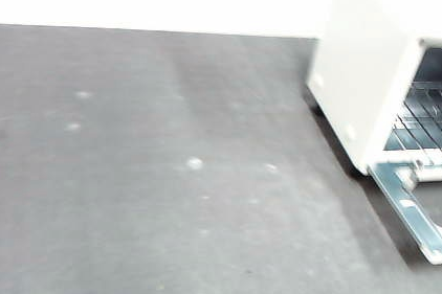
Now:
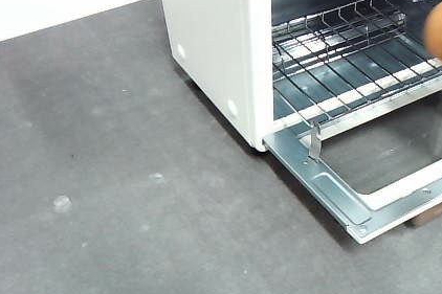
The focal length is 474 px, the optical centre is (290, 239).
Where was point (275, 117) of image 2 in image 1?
[386, 149]
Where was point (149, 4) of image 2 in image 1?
[294, 42]
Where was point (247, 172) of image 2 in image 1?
[343, 186]
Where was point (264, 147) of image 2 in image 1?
[366, 170]
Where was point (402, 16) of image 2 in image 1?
out of view
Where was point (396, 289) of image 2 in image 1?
out of view
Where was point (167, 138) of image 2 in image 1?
[284, 142]
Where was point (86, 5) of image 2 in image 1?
[243, 25]
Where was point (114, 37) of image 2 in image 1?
[259, 56]
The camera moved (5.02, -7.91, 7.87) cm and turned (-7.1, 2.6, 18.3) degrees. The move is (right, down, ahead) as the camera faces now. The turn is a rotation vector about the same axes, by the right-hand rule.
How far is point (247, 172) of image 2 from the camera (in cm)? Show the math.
Match in image 1: (343, 186)
Lens distortion: small
Corrected for the turn = (343, 186) rotated by (7.1, -2.6, -18.3) degrees = (294, 116)
Parallax in y = 116 − 172 = -56 px
Pixels from centre = 116 − 239 = -123 px
Depth = (focal length × move down − pixels from centre × move ahead) / parallax = (474 × (-7.91) − (-123) × 7.87) / (-56) = (-3749.34 − (-968.01)) / (-56) = -2781.33 / (-56) = 49.7 cm
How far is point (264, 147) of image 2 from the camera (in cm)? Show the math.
Match in image 1: (366, 170)
Lens distortion: small
Corrected for the turn = (366, 170) rotated by (7.1, -2.6, -18.3) degrees = (311, 92)
Parallax in y = 92 − 147 = -55 px
Pixels from centre = 92 − 239 = -147 px
Depth = (focal length × move down − pixels from centre × move ahead) / parallax = (474 × (-7.91) − (-147) × 7.87) / (-55) = (-3749.34 − (-1156.89)) / (-55) = -2592.45 / (-55) = 47.1 cm
